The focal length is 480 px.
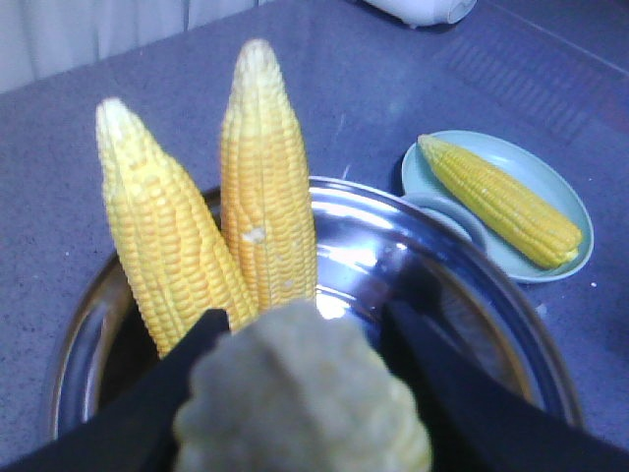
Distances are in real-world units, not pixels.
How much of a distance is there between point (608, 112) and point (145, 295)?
78.8 cm

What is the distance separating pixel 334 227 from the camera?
30.3 cm

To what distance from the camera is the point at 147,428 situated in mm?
70

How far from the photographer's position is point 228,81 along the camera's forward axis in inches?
23.47

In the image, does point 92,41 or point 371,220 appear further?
point 92,41

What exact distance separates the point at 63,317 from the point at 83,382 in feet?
0.57

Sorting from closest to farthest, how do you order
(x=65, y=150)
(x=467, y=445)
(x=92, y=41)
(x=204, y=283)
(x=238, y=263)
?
1. (x=467, y=445)
2. (x=204, y=283)
3. (x=238, y=263)
4. (x=65, y=150)
5. (x=92, y=41)

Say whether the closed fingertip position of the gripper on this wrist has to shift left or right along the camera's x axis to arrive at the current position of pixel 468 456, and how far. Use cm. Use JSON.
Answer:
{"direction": "right", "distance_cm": 2.0}

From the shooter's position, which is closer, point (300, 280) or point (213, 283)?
point (213, 283)

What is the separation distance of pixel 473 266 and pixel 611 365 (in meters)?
0.25

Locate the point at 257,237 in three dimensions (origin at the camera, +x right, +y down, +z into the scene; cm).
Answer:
(-2.3, 1.1, 24.1)

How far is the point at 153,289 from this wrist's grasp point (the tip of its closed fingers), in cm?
11.2

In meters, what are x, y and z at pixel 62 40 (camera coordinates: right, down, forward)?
(-0.252, -0.183, 0.514)

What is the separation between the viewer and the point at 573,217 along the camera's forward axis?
0.51 metres

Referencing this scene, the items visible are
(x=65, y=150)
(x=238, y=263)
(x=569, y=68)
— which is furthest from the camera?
(x=569, y=68)

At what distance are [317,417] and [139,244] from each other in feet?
0.51

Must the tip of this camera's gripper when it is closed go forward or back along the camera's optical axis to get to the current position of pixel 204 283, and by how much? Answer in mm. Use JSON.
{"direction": "forward", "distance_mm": 94}

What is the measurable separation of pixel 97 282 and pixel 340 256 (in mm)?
147

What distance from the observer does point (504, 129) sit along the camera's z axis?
2.163 ft

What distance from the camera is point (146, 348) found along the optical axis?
0.24 m

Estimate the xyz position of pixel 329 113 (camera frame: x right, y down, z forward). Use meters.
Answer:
(0.033, -0.125, 0.597)

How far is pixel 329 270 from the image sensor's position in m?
0.32

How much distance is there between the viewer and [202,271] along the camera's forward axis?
214 millimetres

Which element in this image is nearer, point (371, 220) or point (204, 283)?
point (204, 283)

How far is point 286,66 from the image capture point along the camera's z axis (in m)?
0.65

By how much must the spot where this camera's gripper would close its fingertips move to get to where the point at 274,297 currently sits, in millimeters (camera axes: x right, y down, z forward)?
(-15, 13, 135)

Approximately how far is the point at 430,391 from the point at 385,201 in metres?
0.23
